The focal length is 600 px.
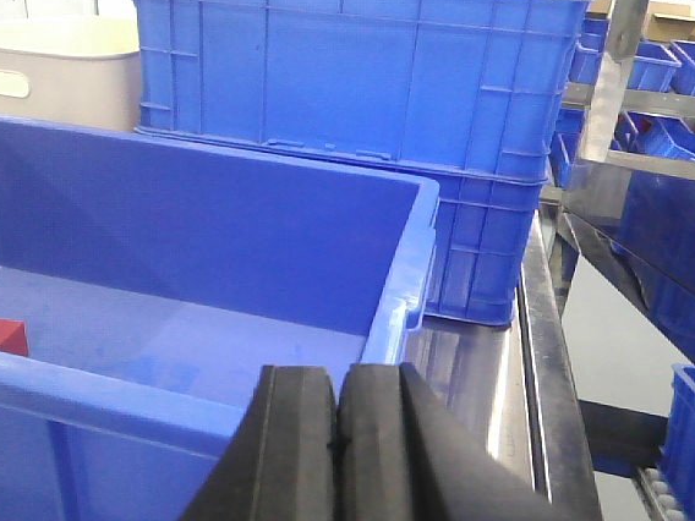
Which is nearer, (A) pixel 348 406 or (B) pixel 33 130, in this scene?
(A) pixel 348 406

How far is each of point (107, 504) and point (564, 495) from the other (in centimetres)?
29.7

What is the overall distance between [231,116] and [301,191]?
0.394 ft

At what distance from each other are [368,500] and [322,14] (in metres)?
0.53

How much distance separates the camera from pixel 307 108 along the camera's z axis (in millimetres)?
579

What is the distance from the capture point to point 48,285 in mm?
628

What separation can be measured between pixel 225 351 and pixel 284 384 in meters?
0.46

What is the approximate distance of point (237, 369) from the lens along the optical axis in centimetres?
53.0

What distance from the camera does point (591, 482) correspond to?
43.4 centimetres

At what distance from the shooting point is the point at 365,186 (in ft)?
1.74

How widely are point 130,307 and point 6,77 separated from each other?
0.27 m

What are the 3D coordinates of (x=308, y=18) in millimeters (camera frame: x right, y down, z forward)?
(-35, -219, 544)

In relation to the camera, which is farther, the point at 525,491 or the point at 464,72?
the point at 464,72

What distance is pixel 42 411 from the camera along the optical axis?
25.2 centimetres

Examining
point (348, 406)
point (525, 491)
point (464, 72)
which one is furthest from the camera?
point (464, 72)

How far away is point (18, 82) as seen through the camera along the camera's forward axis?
23.99 inches

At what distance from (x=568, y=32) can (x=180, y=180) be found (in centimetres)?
36.6

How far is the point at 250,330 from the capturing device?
58.3cm

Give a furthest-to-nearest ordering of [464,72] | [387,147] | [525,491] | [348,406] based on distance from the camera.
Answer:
1. [387,147]
2. [464,72]
3. [348,406]
4. [525,491]

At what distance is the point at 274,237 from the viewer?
569 millimetres

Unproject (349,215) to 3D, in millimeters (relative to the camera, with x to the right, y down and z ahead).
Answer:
(2, -40, 545)

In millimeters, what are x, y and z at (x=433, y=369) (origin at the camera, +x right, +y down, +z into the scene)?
(80, 102, 565)

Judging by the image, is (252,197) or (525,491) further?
(252,197)
